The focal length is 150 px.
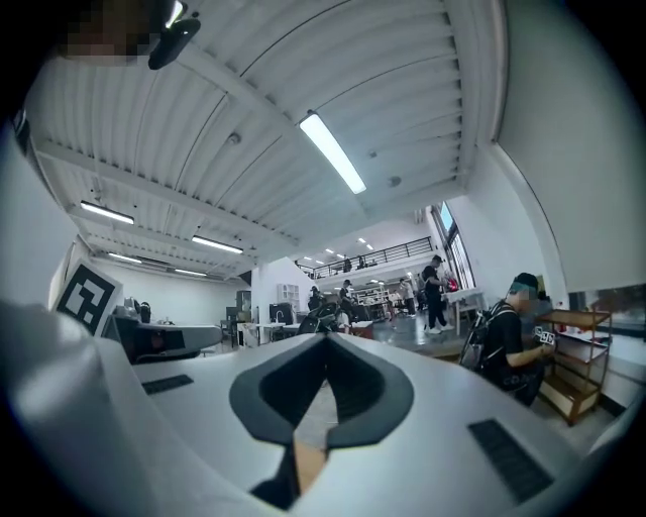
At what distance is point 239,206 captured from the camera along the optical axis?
234.9 centimetres

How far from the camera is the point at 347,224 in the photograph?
10.267 feet

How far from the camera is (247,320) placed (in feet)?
15.381

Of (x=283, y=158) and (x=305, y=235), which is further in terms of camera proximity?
(x=305, y=235)

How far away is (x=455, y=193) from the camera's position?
6.756 feet

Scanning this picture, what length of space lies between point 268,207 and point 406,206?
2.466 meters

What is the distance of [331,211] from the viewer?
2.844 metres

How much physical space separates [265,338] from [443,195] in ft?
17.475

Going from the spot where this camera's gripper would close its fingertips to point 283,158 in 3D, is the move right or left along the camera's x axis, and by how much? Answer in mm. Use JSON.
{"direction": "left", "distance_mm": 513}

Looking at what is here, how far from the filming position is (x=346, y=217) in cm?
310.3

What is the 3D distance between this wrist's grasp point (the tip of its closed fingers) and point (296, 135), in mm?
1815

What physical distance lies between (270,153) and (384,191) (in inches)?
73.68

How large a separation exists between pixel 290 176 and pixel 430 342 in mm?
3374

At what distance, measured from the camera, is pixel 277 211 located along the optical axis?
2.644 meters

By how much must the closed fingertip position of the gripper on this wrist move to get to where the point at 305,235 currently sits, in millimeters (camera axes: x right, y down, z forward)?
(-492, -639, 3581)

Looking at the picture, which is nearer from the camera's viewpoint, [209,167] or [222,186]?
[209,167]

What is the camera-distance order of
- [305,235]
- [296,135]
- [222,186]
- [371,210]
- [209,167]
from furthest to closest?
[305,235]
[371,210]
[222,186]
[209,167]
[296,135]

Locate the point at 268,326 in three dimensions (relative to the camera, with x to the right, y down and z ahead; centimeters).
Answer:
(-142.1, 167.8, 352.4)

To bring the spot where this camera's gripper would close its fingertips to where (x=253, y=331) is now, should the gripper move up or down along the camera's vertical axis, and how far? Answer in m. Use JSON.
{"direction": "down", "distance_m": 2.000}

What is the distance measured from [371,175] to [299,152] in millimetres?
1095

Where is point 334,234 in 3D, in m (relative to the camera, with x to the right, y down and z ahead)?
(0.195, -0.548, 3.321)

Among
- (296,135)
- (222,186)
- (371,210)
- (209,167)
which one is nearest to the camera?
(296,135)

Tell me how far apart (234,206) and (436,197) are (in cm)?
352.0

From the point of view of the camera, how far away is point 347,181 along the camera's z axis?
170.2cm

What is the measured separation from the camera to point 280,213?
2721 mm

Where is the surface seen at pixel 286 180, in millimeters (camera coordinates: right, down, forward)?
(-561, -1127, 1986)

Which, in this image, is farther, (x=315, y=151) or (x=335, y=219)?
(x=335, y=219)
